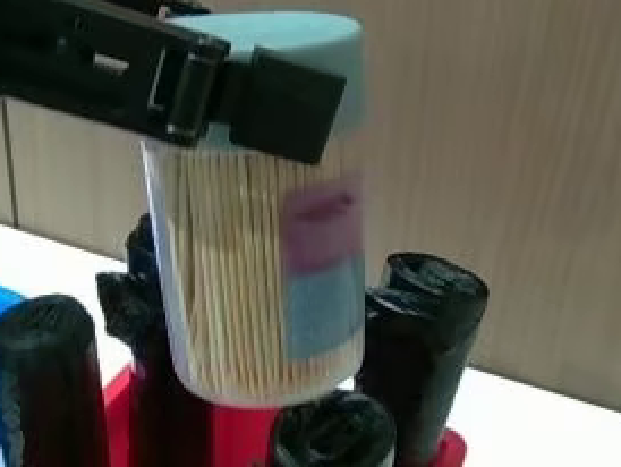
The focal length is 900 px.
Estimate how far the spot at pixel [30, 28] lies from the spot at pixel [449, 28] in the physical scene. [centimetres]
40.3
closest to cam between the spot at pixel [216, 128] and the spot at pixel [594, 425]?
spot at pixel [216, 128]
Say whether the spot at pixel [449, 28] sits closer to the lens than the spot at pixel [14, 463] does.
no
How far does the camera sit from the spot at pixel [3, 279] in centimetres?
66.0
